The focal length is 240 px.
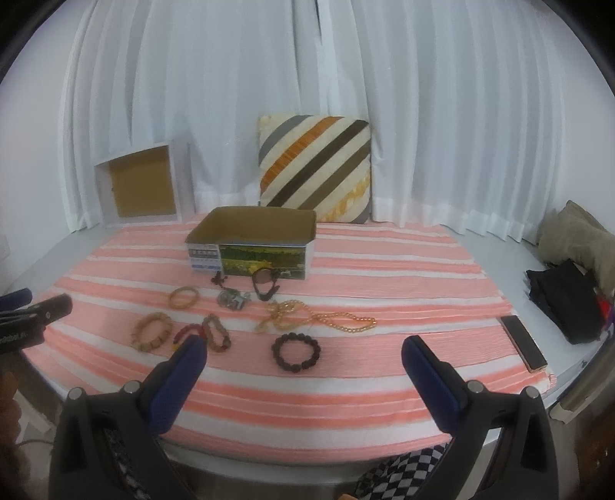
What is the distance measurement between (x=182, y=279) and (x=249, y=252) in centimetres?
18.1

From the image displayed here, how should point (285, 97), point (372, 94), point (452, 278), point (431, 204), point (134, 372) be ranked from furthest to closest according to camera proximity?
point (431, 204), point (285, 97), point (372, 94), point (452, 278), point (134, 372)

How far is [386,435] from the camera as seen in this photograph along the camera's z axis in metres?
0.222

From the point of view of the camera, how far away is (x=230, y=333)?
37.2 centimetres

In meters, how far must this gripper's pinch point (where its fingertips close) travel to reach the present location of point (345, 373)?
0.226

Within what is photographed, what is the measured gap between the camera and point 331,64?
1.989 ft

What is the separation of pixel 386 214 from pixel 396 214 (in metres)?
0.037

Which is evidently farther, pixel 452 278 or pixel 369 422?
pixel 452 278

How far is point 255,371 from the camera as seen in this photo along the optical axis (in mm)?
310

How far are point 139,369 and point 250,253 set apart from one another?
12.41 inches

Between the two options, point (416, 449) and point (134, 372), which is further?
point (134, 372)

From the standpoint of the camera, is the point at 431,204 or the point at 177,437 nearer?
the point at 177,437

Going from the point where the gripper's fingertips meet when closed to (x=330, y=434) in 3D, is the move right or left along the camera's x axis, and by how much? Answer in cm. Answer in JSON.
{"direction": "right", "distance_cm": 3.1}

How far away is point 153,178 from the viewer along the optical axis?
2.548 feet

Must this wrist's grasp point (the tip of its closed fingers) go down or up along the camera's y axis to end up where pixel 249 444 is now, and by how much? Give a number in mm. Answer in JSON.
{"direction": "down", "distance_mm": 175}

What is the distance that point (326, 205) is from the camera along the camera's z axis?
77.2cm

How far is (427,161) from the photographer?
0.707 meters

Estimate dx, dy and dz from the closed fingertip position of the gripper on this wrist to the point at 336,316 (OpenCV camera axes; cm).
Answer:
(5.7, 5.7, 28.9)

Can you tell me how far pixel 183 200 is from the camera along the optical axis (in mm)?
765

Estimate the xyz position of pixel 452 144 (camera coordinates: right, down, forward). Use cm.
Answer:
(56.2, -45.5, 67.9)

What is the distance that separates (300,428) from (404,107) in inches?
34.64

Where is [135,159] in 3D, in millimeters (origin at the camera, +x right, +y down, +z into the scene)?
(-708, -444, 728)

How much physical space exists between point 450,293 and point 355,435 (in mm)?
399

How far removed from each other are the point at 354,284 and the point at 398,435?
333mm

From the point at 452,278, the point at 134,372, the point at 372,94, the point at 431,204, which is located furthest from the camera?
the point at 431,204

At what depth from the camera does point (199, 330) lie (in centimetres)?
36.5

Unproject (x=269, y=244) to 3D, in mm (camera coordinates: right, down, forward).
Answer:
(-70, -41, 471)
